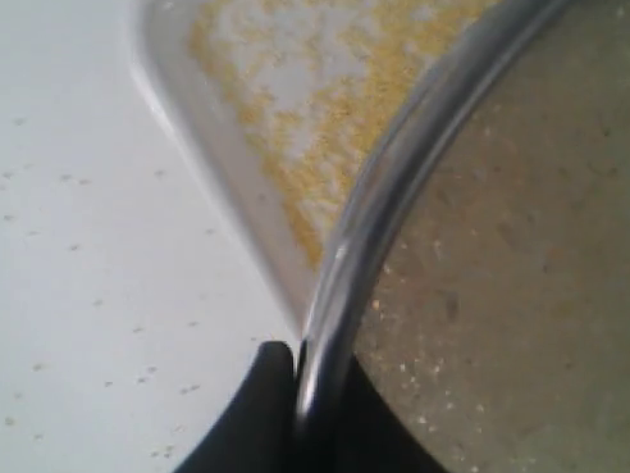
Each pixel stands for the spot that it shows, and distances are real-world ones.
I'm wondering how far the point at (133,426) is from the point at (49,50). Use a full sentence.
Measured point to point, the point at (49,50) and the point at (133,426) are 12.7 cm apart.
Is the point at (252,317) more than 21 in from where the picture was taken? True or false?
False.
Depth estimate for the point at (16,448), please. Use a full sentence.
The camera is separated from the point at (16,448) by 21.4 cm.
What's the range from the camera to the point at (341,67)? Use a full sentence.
The point at (341,67) appears at a camera distance of 20.2 cm.
